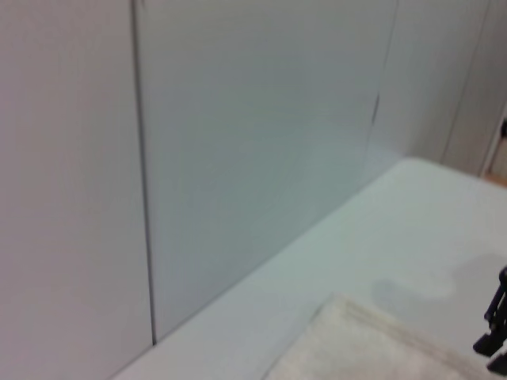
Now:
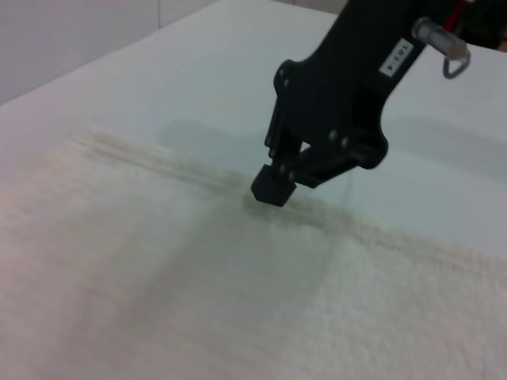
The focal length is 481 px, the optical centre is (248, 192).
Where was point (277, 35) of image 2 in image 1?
[453, 206]
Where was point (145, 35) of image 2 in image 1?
[351, 201]
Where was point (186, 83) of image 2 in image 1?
[392, 253]
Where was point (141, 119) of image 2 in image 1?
[368, 285]
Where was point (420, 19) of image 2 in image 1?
out of view
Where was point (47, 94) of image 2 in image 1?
[300, 255]
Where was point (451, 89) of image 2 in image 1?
out of view
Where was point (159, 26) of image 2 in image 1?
[360, 192]
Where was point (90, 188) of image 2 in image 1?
[352, 345]
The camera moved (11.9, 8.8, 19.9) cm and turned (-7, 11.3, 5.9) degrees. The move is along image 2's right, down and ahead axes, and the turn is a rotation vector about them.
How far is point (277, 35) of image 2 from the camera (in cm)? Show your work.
In image 1: (453, 206)
Lens distortion: small
Without the rotation = (453, 206) rotated by (7, -11.3, -5.9) degrees = (347, 133)
Parallax in y = 133 − 35 = 98 px
Pixels from centre = 133 − 192 = -59 px
Depth = (focal length × move down − pixels from centre × move ahead) / parallax = (481 × 8.8 − (-59) × 19.9) / 98 = (4232.8 − (-1174.1)) / 98 = 5406.9 / 98 = 55.2 cm
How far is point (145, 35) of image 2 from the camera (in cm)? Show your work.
In image 1: (351, 201)
Lens distortion: small
Without the rotation = (351, 201) rotated by (7, -11.3, -5.9) degrees = (252, 137)
Parallax in x = 252 − 145 = 107 px
Pixels from centre = 252 − 248 = 4 px
Depth = (focal length × move right − pixels from centre × move ahead) / parallax = (481 × 11.9 − 4 × 19.9) / 107 = (5723.9 − 79.6) / 107 = 5644.3 / 107 = 52.8 cm
